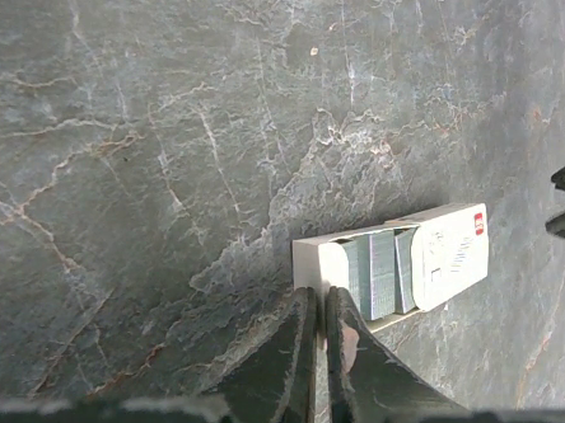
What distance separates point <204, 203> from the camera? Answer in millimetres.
132
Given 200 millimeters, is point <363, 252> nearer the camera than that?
yep
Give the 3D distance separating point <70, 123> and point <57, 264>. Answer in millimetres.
27
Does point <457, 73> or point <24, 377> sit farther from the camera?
point <457, 73>
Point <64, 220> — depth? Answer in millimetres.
107
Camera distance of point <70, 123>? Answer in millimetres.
108
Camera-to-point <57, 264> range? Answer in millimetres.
106
